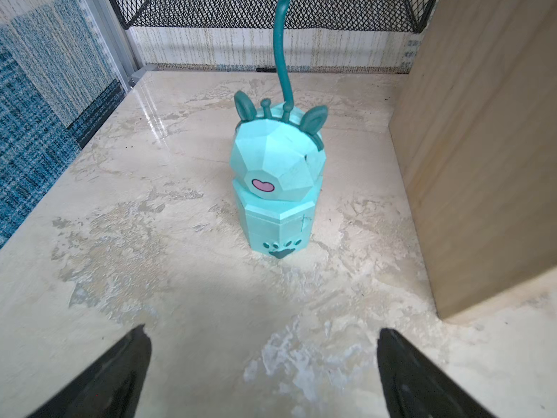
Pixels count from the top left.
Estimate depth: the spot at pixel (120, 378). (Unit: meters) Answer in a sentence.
I'd estimate 0.078 metres.
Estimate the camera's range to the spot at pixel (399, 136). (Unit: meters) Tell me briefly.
Maybe 0.245 metres.
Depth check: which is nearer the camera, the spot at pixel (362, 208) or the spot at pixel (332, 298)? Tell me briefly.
the spot at pixel (332, 298)
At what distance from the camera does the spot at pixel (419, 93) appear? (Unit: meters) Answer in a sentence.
It's roughly 0.210 metres from the lens.
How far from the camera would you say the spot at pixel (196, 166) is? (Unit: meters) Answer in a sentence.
It's about 0.243 metres away.
